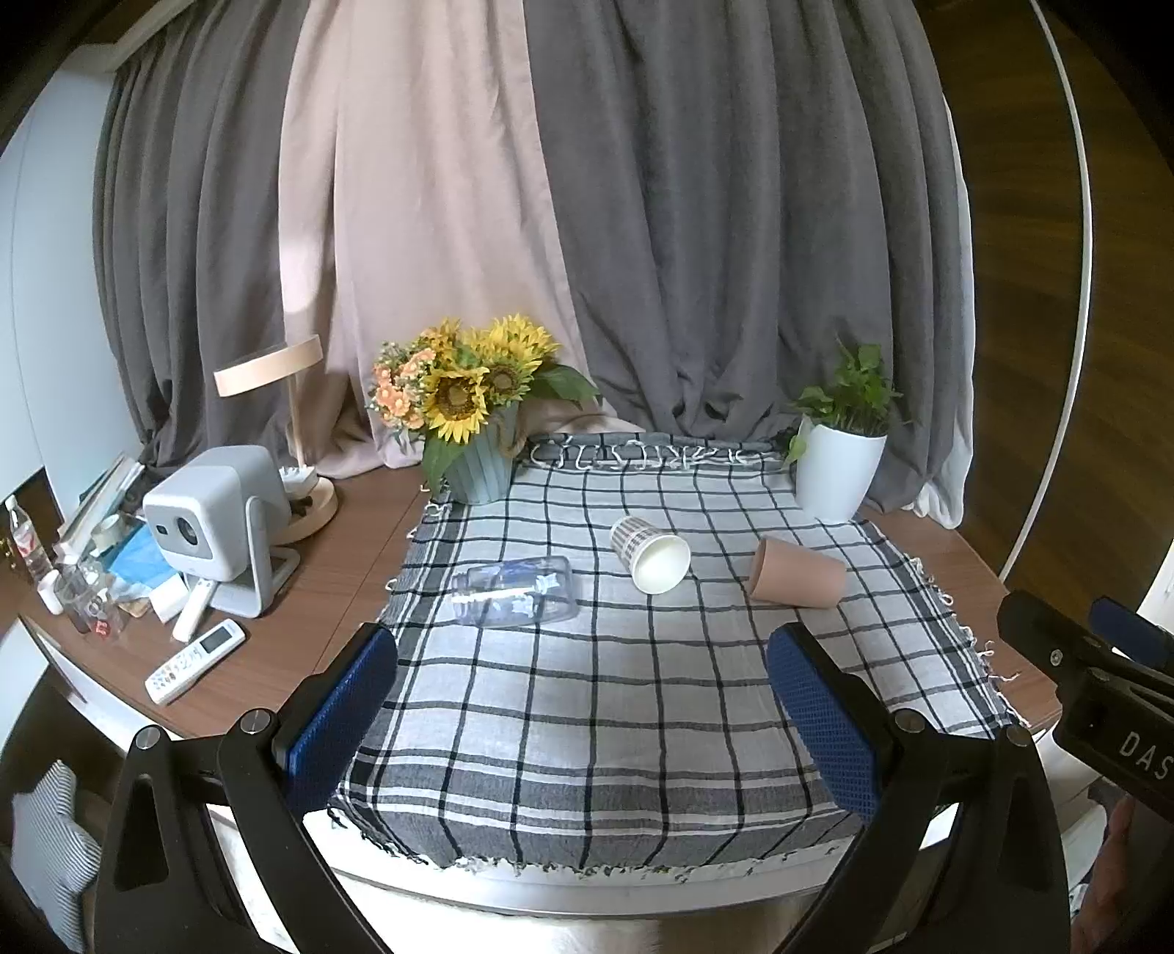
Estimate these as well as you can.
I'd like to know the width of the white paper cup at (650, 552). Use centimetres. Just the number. 6.7
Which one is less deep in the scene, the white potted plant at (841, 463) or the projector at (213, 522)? projector
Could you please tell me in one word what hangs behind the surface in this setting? Curtains
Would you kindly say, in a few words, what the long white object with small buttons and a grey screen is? A remote control
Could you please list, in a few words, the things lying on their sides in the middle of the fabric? Clear plastic bottle or jar, patterned paper cup, brown cup
